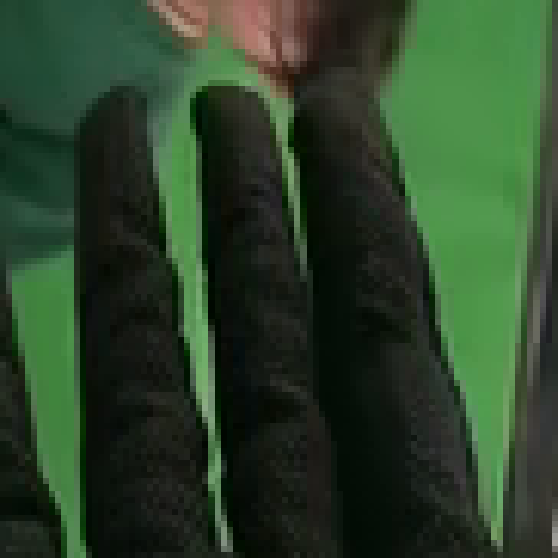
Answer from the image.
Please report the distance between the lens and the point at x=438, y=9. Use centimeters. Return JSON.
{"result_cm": 161.2}
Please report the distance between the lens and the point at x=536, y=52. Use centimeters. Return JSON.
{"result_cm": 170.6}
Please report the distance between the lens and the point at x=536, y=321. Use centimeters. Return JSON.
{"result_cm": 341.6}
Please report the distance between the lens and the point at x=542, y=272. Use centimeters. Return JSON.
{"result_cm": 343.9}
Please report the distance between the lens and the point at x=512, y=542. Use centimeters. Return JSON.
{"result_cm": 328.5}
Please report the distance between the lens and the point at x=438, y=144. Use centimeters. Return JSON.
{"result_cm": 165.1}
